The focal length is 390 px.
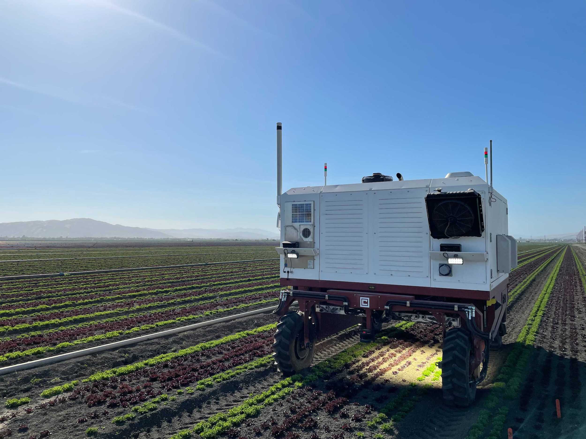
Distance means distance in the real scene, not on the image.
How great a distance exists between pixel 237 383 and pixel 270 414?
1866 mm

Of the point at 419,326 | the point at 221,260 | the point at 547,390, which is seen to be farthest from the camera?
the point at 221,260

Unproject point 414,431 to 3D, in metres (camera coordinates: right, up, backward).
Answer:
(2.07, -3.61, -6.67)

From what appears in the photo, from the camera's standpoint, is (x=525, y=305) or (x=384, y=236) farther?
(x=525, y=305)

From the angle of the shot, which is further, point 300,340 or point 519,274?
point 519,274

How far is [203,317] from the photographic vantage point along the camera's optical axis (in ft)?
52.3

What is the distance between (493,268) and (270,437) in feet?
17.5

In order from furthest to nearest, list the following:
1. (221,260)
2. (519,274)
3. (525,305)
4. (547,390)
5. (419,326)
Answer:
(221,260) → (519,274) → (525,305) → (419,326) → (547,390)

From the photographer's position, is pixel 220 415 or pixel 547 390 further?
pixel 547 390

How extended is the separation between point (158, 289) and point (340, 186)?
17456 mm

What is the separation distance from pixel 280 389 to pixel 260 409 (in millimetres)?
1085

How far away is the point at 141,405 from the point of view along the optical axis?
7.67 m

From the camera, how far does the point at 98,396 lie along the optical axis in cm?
810

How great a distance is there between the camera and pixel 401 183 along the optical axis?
828 centimetres

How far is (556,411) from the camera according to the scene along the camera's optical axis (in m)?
7.16

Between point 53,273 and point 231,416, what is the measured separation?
2963 cm

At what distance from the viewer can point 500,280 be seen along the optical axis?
9109mm

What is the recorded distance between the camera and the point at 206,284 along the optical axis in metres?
25.2

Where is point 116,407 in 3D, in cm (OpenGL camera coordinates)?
(-345, -368, -768)

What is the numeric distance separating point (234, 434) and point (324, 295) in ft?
11.1

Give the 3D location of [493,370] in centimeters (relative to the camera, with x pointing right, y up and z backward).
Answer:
(503, -380, -982)

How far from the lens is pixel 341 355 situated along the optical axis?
10750mm

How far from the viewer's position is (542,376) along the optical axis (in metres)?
9.36
